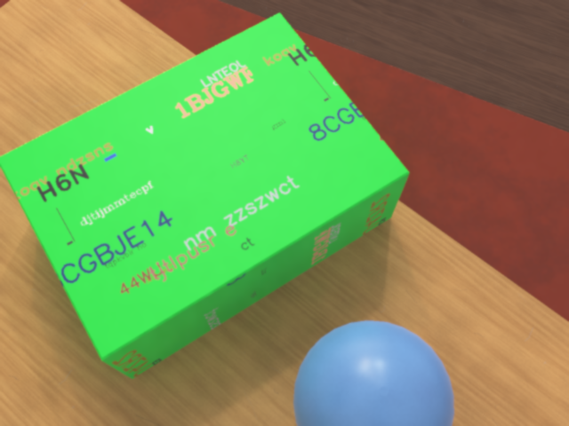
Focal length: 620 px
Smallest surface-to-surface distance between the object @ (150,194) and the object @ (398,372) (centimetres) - 3.8 centimetres
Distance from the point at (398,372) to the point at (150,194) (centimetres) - 13.0 centimetres
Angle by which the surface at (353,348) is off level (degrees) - 37 deg
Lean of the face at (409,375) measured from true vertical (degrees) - 67 deg
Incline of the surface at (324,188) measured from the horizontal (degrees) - 0 deg
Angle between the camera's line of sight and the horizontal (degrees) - 67 deg
